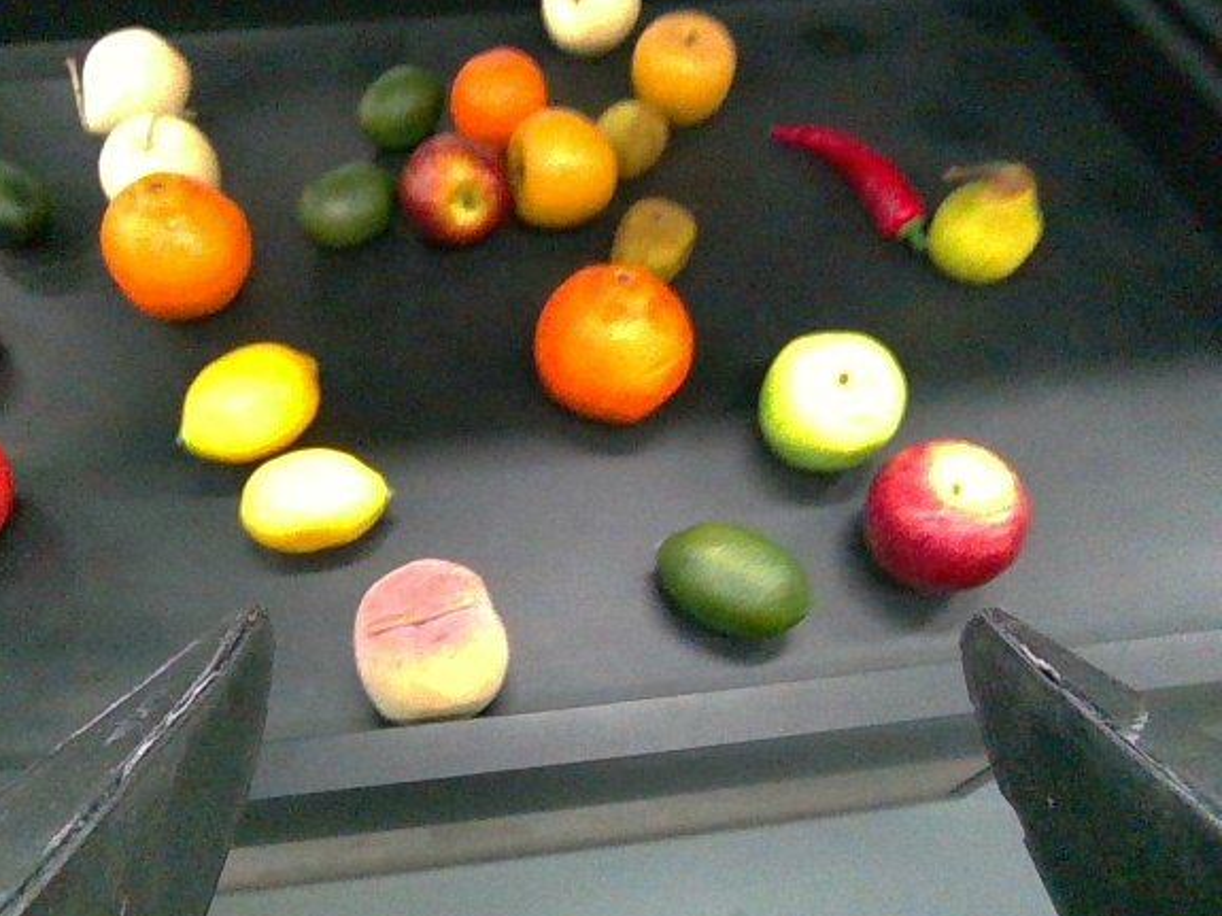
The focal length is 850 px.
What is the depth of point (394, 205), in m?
0.611
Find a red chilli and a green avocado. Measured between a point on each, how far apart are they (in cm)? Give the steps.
Red chilli: at (851, 171), depth ≈ 64.4 cm
Green avocado: at (734, 581), depth ≈ 41.4 cm
Offset in the image plane ≈ 31.1 cm
Depth offset = 64.4 − 41.4 = 23.0 cm
Straight-line distance = √(offset in the image plane² + depth offset²) = √(31.1² + 23.0²) = 38.7 cm
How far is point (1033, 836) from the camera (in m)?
0.087
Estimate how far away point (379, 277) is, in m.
0.595
